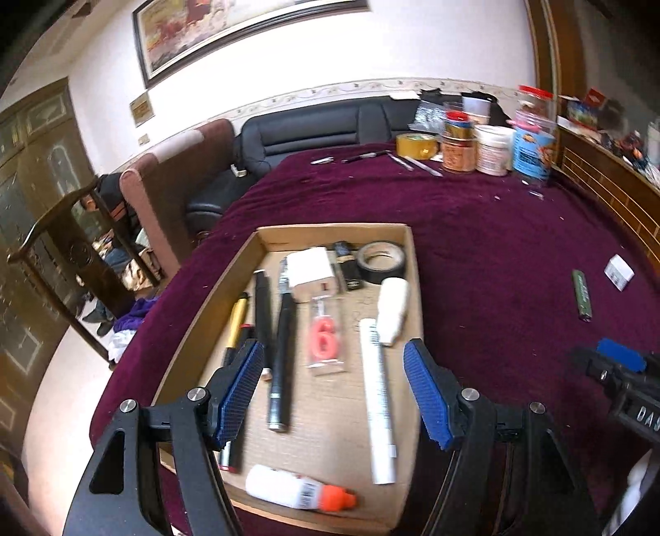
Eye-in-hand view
need distance pixel column 470, row 98 to the cardboard tray at column 284, row 233
A: 581 mm
B: 123 mm
C: 267 mm
D: 57 mm
A
Which lies at the greater depth: the cardboard tray at column 284, row 233 or pixel column 269, row 208?
A: the cardboard tray at column 284, row 233
B: pixel column 269, row 208
B
Hey, which is nearer the camera, pixel column 470, row 98 or pixel column 511, row 98?
A: pixel column 511, row 98
B: pixel column 470, row 98
B
What is the range offset of pixel column 464, row 94 behind pixel column 150, row 384?
A: 1446 mm
B: 950 mm
B
What distance is pixel column 529, row 318 from the camera at?
A: 375 mm
B: 1253 mm
C: 685 mm
D: 205 mm
D
